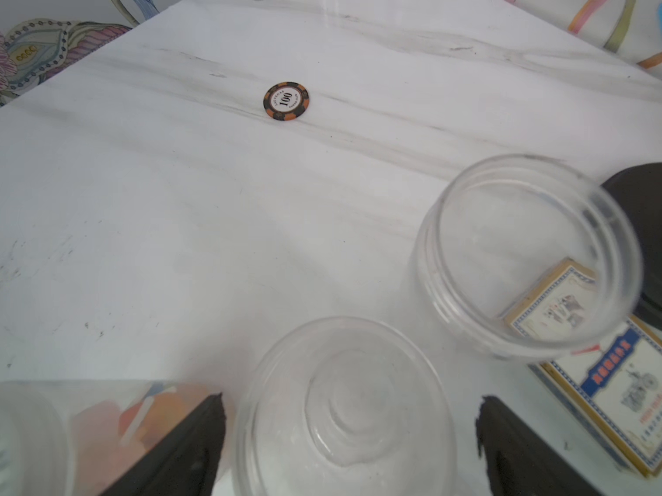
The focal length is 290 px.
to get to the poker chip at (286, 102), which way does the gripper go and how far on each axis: 5.8 centimeters to the left, 8.2 centimeters up, 21.8 centimeters forward
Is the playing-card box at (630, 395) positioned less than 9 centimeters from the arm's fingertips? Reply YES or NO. NO
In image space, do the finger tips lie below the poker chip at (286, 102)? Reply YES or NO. YES
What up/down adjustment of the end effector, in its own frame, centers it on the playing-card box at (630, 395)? 3.9 centimeters down
